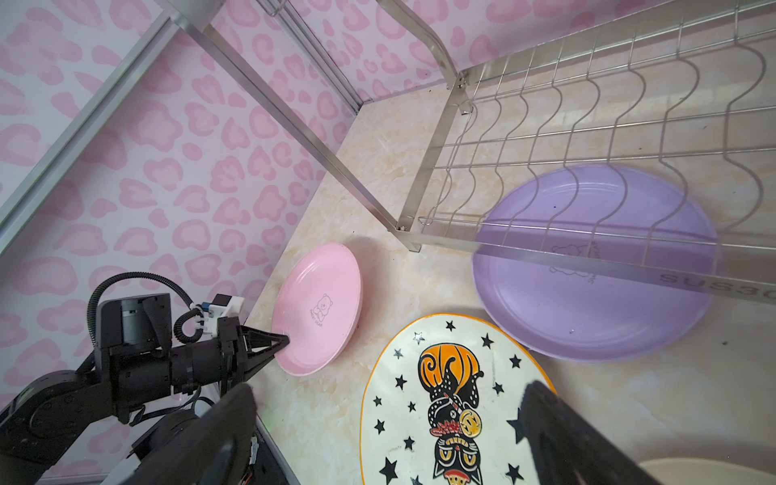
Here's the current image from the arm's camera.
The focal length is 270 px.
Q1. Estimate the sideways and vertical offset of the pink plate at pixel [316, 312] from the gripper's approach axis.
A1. 11.8 centimeters to the left, 23.0 centimeters down

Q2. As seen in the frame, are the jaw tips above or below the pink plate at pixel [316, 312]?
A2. below

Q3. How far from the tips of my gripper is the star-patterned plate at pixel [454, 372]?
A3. 23.8 centimeters

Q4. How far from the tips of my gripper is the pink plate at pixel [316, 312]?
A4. 40.9 centimeters

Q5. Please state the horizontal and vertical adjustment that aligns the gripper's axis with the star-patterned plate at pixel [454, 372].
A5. 7.9 centimeters to the right, 16.9 centimeters down

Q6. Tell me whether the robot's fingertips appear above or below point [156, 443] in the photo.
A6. above

